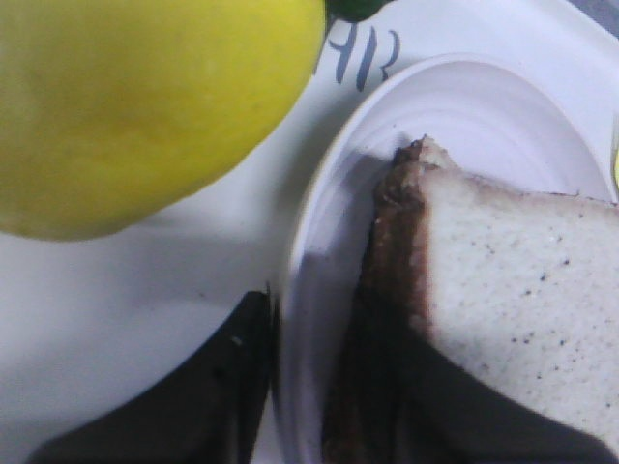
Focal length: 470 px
<question>Work out how far the bread located at (x=514, y=290) is from the spot at (x=586, y=440). In m, please.</question>
<answer>0.087</answer>
<question>Quick one: how much further out is the bread located at (x=514, y=290) than the spot at (x=206, y=393), in m?</question>
<answer>0.071</answer>
<question>Say the depth of the spot at (x=586, y=440). In m, please.</question>
<answer>0.062</answer>
